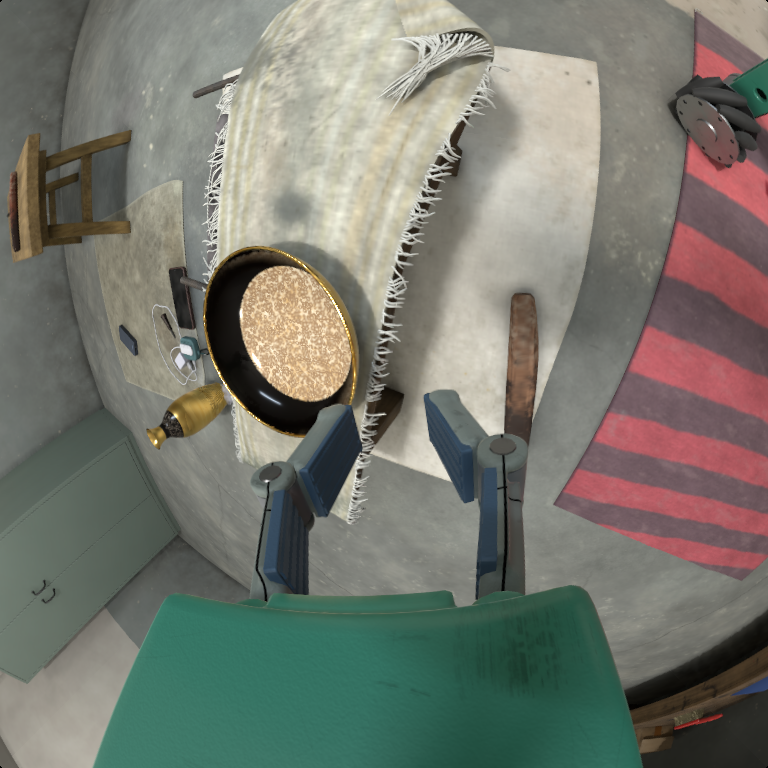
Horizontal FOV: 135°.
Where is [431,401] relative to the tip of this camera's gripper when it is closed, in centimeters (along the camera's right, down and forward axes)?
(1.5, -1.3, -0.4)

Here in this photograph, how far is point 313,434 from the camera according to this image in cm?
11.3

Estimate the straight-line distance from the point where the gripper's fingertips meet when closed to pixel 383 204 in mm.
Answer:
190

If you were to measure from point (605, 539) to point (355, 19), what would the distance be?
857 mm

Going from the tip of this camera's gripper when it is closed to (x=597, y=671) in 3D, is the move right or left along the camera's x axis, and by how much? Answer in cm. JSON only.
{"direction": "right", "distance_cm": 2.2}

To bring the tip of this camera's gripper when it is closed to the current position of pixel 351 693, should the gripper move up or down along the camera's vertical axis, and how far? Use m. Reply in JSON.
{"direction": "down", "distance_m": 0.017}

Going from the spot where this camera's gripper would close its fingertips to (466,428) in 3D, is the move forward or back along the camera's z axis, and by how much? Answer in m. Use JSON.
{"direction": "back", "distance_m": 0.026}

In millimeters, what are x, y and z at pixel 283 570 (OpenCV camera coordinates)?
(-23, 43, 64)

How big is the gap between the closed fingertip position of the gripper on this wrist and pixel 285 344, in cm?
23.9

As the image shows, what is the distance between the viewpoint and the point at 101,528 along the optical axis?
1215 millimetres

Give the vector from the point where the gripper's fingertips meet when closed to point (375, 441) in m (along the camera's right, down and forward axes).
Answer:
(-0.015, 0.064, 0.348)

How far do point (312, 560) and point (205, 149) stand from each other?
1.250m

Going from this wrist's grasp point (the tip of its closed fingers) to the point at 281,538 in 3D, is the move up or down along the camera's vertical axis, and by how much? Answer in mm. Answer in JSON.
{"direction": "down", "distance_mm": 19}

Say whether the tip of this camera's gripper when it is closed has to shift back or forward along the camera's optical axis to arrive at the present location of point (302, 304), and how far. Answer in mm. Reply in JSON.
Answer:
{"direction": "forward", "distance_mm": 173}

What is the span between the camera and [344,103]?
196 mm

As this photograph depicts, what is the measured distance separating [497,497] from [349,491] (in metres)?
0.355

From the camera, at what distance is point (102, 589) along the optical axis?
1.179 metres

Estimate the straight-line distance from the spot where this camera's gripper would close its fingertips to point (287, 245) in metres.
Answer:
0.235

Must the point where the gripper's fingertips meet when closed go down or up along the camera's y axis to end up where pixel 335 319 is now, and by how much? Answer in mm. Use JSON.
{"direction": "up", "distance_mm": 78}

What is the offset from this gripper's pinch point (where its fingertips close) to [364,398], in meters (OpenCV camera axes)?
(-0.022, -0.006, 0.195)
